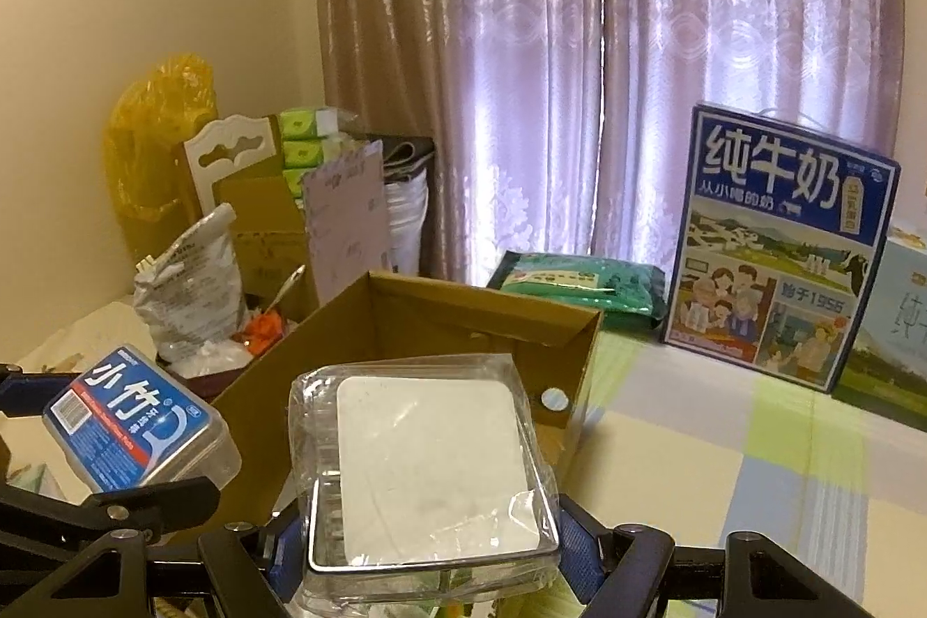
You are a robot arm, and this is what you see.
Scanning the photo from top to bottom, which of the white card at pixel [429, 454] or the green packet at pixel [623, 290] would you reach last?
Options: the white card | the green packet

the white card

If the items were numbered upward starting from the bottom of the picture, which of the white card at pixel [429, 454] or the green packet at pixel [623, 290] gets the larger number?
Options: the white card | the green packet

the green packet

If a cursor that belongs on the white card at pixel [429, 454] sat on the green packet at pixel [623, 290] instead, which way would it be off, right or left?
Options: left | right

right

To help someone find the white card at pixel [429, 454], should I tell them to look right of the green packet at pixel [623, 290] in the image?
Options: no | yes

no

